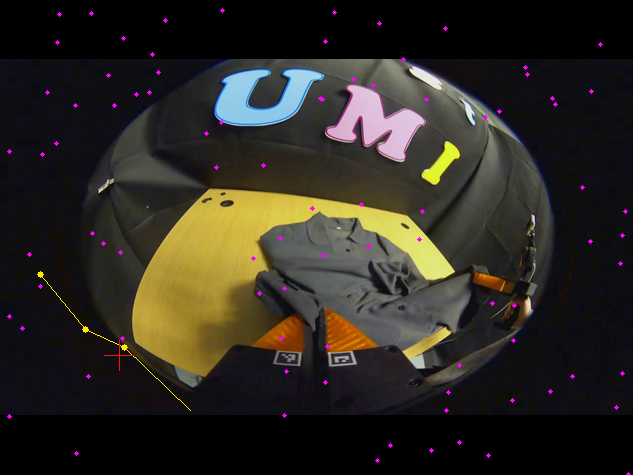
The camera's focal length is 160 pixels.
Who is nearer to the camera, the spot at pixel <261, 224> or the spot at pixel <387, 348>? The spot at pixel <387, 348>
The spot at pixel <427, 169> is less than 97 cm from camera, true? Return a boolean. True
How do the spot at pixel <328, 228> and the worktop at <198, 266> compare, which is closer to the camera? The worktop at <198, 266>
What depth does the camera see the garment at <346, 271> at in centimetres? 33.8 cm
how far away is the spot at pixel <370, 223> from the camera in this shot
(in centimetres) 63.7 cm
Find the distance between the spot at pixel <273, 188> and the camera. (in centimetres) 61.3 cm
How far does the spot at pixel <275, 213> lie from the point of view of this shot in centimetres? 54.0 cm
